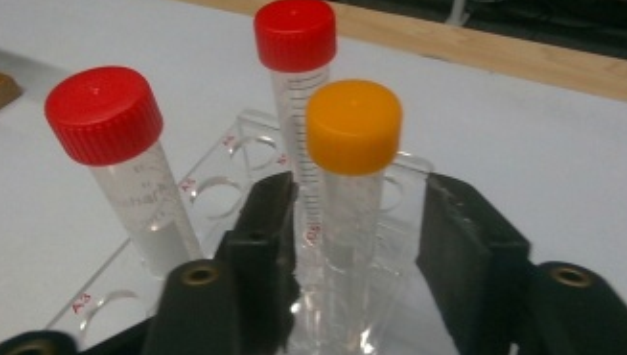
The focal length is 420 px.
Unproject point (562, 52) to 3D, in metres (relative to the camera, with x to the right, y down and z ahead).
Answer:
(0.215, -0.107, 0.357)

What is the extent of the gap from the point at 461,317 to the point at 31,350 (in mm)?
71

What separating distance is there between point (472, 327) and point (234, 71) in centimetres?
28.0

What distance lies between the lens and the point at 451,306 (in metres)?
0.084

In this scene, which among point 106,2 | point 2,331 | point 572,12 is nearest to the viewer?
point 2,331

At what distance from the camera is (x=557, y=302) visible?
0.200 feet

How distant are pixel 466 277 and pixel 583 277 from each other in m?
0.019

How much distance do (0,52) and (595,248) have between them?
1.470 ft

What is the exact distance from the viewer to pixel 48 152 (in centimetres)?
26.2

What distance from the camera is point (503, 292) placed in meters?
0.072

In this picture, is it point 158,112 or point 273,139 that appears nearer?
point 158,112

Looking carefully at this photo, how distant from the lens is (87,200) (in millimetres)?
233

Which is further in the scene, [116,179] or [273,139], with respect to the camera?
[273,139]

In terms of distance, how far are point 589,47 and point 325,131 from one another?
1.712 meters

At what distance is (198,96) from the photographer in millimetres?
298

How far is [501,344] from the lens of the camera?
0.076 metres

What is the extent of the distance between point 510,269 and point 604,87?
1.073 ft

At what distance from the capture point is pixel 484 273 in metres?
0.071

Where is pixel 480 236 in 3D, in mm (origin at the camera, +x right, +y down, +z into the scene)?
(29, 10, 72)

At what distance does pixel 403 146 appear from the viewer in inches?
10.07

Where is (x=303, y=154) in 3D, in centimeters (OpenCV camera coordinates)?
(-0.3, -0.7, 12.3)

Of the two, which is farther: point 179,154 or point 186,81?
point 186,81

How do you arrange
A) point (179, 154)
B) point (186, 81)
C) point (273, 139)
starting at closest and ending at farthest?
point (273, 139) < point (179, 154) < point (186, 81)
